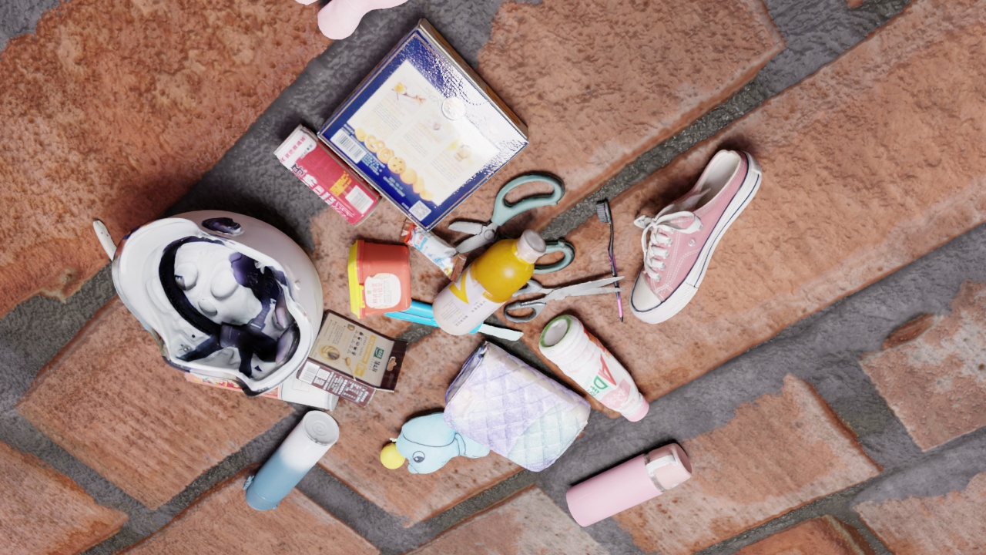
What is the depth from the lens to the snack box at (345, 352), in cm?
98.6
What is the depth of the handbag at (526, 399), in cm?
103.6
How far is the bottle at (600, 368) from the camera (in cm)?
100.1
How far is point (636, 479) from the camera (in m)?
1.07
